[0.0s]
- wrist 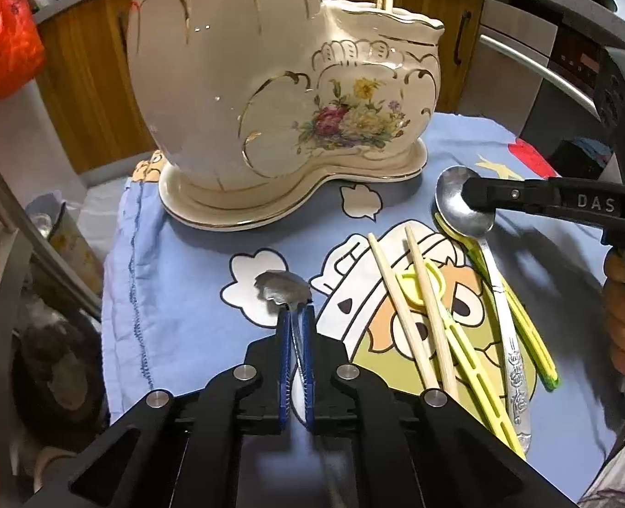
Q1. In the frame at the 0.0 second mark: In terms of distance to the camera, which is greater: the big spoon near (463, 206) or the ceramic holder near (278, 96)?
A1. the big spoon

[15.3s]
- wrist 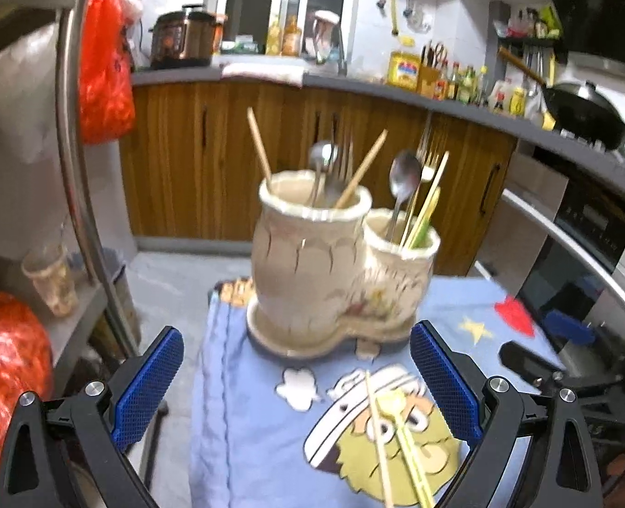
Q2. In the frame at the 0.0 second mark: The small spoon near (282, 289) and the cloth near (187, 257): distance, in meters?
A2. 0.056 m

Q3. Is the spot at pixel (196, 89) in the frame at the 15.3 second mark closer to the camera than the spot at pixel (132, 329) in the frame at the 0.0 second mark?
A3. no

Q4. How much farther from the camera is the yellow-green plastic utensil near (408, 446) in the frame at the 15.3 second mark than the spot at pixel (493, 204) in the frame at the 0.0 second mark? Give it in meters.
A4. 0.035 m

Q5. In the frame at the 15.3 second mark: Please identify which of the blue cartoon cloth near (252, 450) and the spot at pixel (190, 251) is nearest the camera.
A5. the blue cartoon cloth near (252, 450)

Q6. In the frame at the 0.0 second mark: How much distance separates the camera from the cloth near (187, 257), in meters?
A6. 0.145 m

